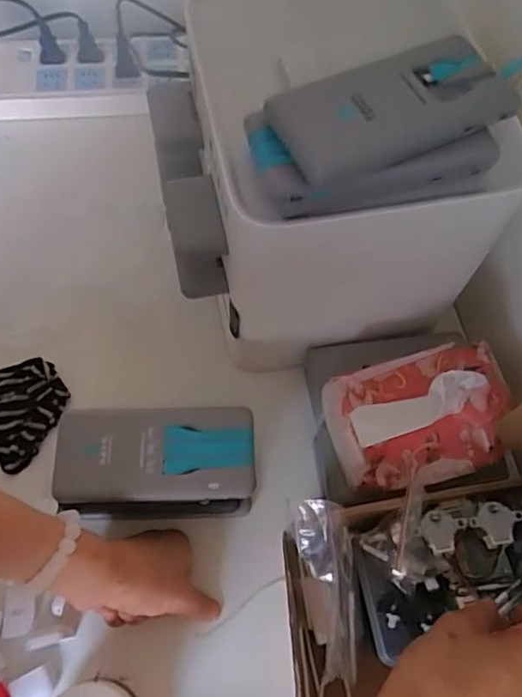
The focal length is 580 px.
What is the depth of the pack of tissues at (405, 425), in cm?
43.2
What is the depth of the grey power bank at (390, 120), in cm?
33.9
